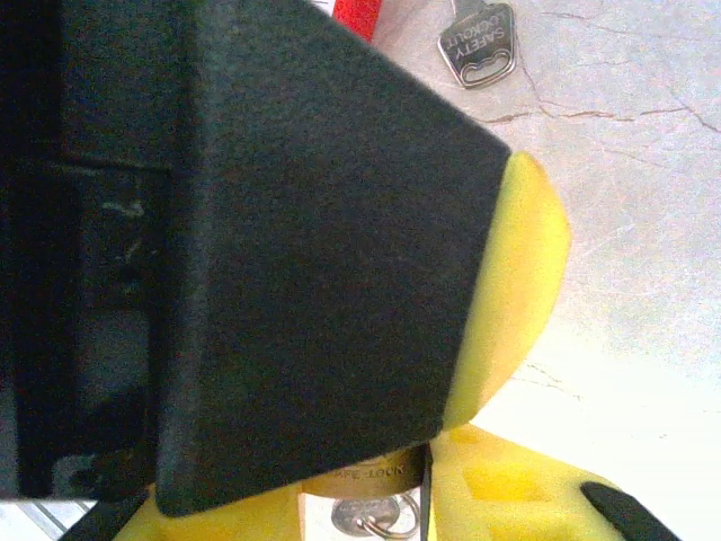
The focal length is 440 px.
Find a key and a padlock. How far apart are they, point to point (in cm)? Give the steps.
Key: at (479, 45), depth: about 13.8 cm
Padlock: at (366, 482), depth: about 7.9 cm
Offset in the image plane: about 11.5 cm
Depth offset = 13.8 - 7.9 = 5.9 cm
Total distance = sqrt(offset in the image plane^2 + depth offset^2) = sqrt(11.5^2 + 5.9^2) = 12.9 cm
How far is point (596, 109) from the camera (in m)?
0.126
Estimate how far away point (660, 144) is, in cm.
12.0
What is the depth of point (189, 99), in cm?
4.0
